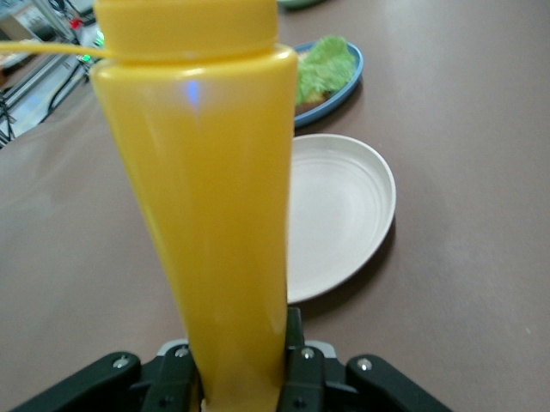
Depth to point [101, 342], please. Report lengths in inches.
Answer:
~12.9in.
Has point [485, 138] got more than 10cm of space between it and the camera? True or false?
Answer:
True.
